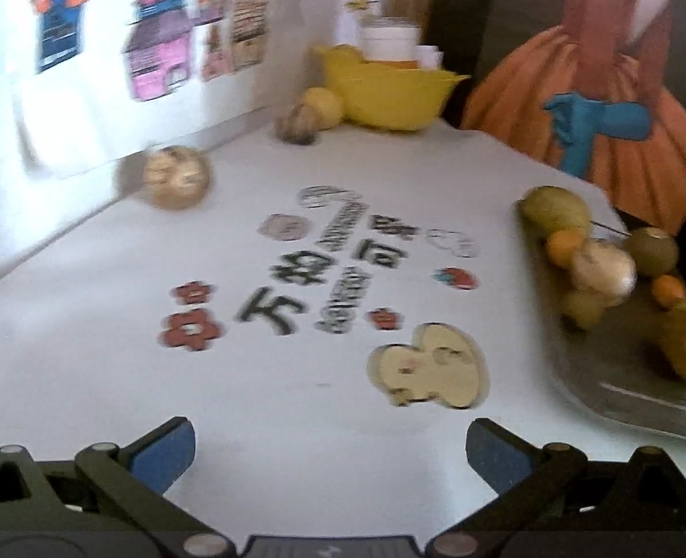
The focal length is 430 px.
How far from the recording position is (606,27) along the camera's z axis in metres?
0.645

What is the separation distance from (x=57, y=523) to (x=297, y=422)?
0.128m

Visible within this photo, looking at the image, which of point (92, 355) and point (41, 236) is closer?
point (92, 355)

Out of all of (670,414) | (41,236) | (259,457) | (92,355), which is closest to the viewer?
(259,457)

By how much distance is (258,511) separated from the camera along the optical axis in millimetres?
136

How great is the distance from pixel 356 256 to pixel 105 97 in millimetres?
212

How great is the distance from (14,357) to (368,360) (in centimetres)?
18.2

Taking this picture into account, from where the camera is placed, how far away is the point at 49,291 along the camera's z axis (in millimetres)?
204

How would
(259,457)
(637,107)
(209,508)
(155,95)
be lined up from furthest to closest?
(637,107) > (155,95) > (259,457) > (209,508)

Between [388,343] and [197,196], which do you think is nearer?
[388,343]

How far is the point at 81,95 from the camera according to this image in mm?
223

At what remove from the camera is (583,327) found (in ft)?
0.847

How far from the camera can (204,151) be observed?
406mm

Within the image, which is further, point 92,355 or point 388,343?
point 388,343

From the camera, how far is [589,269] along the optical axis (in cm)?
28.0

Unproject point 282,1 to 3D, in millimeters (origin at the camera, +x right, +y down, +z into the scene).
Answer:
(-68, -334, 428)

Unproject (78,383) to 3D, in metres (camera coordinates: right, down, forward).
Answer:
(-0.120, 0.045, 0.163)

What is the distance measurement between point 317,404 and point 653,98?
3.161 ft

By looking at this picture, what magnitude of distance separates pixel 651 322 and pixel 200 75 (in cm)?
44.6

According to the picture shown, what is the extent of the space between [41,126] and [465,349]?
286 mm

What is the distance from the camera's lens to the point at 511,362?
227 mm

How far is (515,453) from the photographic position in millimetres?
102

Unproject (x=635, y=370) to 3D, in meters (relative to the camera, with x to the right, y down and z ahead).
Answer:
(0.203, 0.058, 0.239)
